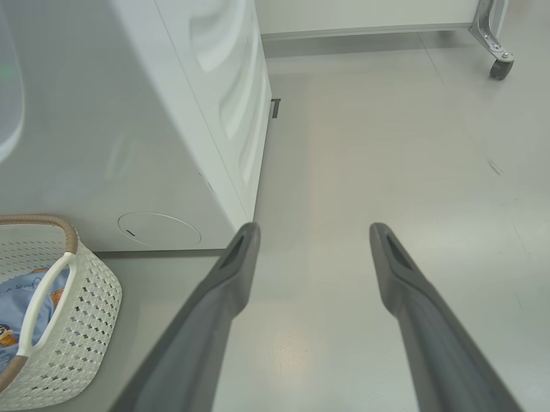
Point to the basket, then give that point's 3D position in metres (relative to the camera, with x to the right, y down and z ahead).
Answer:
[86, 304], at (-0.227, 0.119, 0.361)

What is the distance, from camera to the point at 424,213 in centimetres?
46.1

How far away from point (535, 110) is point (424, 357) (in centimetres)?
79.5

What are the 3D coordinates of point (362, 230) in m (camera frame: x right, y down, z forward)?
(0.145, 0.040, 0.460)

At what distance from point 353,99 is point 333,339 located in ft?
1.80

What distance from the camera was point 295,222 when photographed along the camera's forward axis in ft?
1.61

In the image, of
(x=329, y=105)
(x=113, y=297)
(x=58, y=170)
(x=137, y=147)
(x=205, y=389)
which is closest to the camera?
(x=205, y=389)

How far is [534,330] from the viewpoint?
0.33 meters

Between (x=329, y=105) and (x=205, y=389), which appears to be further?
(x=329, y=105)

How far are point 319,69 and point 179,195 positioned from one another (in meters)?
0.63

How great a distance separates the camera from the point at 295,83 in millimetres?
752

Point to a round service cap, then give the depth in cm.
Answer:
(160, 229), 39.9 cm

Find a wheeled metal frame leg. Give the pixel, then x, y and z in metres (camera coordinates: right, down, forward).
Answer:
(501, 66), at (0.555, -0.346, 0.630)

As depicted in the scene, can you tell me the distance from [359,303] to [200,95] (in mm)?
331

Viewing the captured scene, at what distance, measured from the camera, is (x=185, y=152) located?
274mm

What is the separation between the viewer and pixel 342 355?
35.7cm

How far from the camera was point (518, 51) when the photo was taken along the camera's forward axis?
2.370 ft

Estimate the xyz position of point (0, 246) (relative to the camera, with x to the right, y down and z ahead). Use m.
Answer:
(-0.395, 0.059, 0.431)

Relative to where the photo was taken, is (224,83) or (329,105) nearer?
(224,83)

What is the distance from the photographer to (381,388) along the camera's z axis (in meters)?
0.33
